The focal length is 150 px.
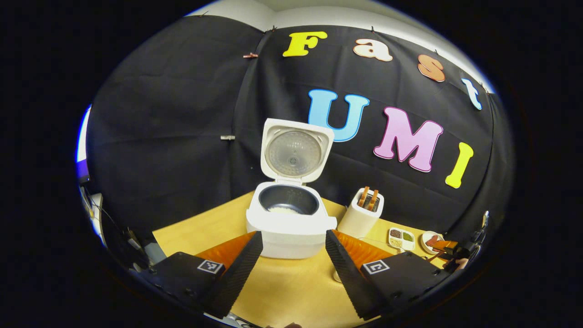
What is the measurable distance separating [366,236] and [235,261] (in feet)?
1.98

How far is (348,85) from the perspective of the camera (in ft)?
2.01

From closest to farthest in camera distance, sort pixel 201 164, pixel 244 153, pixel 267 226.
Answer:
pixel 267 226, pixel 201 164, pixel 244 153

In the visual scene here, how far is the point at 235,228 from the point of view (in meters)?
0.46

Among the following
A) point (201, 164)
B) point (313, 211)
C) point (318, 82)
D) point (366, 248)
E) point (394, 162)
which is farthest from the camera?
point (201, 164)

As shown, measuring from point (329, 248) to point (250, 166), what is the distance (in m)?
0.96

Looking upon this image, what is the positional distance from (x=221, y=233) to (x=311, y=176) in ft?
1.38

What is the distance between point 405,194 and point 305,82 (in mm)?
911

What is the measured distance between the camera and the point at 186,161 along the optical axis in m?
0.73

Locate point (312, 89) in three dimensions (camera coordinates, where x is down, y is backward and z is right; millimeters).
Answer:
(-505, -714, 114)

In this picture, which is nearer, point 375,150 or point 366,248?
point 366,248

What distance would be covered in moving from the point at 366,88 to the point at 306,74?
1.196 feet

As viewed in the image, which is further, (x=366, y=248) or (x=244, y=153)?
(x=244, y=153)

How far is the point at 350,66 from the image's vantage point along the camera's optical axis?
563 mm

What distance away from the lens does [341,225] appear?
1.667 feet

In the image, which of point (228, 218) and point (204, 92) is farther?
point (204, 92)

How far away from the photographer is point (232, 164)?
1.00 m

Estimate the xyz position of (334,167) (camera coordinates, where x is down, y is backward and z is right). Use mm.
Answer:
(-5, -765, 227)

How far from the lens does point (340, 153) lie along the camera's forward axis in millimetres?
736

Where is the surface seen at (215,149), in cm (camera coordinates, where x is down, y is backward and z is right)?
(-14.6, -88.1, -52.4)

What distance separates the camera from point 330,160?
0.77 metres

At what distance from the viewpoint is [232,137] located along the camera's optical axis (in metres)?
0.94

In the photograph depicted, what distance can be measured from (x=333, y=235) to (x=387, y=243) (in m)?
0.55
